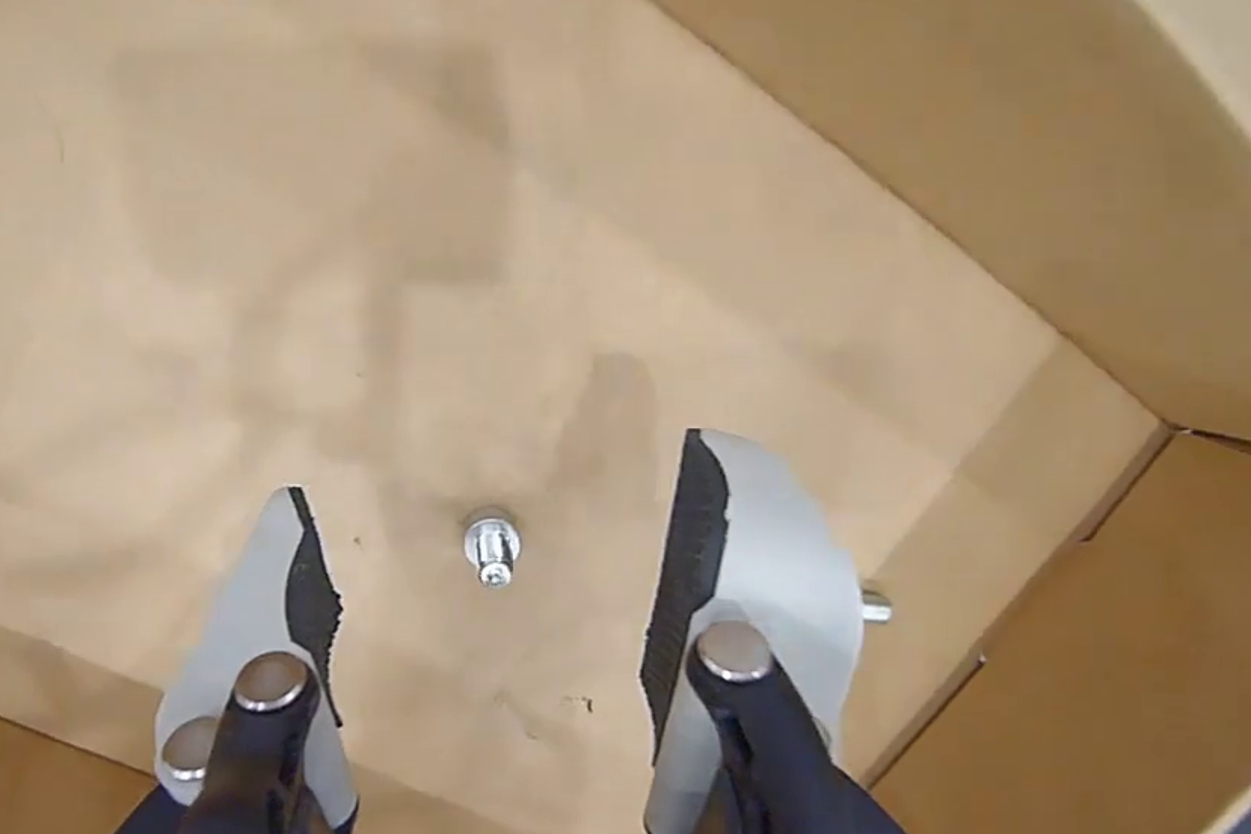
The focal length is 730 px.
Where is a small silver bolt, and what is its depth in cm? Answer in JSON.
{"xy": [494, 552], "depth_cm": 15.7}
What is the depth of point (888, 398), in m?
0.158
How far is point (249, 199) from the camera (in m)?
0.135
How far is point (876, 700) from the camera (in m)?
0.188
